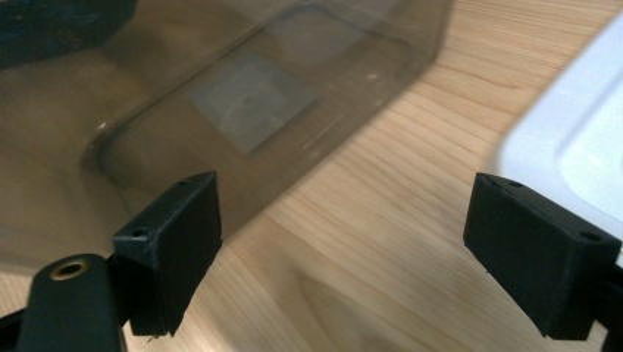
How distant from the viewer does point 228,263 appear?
13.0 centimetres

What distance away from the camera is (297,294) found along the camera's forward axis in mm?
118

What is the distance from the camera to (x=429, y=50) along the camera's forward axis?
0.565 feet

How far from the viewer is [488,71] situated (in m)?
0.16

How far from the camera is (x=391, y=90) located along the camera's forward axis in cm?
16.2

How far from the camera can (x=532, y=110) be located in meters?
0.12

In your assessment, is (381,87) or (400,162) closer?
(400,162)

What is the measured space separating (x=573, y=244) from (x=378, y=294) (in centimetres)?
6.5

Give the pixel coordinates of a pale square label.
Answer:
(253, 100)

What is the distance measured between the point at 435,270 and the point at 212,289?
0.09 metres

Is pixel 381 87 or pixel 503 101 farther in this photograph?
pixel 381 87

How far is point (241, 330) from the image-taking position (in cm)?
11.5

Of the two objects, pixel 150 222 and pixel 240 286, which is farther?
pixel 240 286

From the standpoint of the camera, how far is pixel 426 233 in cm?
11.9

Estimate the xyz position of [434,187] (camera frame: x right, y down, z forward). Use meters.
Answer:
(0.050, 0.005, 0.129)

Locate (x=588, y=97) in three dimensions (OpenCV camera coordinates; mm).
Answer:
(108, -30, 123)

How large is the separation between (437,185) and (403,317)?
5.3 centimetres
